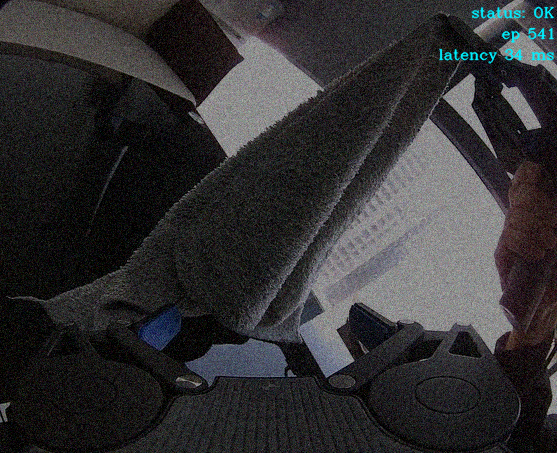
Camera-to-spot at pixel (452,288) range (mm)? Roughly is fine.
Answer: 918 millimetres.
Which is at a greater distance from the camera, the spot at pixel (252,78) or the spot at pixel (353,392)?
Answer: The spot at pixel (252,78) is deeper.
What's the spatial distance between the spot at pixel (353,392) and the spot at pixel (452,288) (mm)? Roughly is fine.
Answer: Just about 1164 millimetres.
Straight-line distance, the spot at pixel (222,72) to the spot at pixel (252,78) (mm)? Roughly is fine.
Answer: 764 millimetres or so.
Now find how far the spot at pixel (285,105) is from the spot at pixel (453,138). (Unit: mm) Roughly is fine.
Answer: Around 871 millimetres.
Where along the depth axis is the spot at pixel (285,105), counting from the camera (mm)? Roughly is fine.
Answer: That's 1233 millimetres.
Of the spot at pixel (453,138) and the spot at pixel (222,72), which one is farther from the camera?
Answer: Farther: the spot at pixel (453,138)
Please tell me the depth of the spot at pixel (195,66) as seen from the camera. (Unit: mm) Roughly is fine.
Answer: Roughly 767 millimetres from the viewpoint.
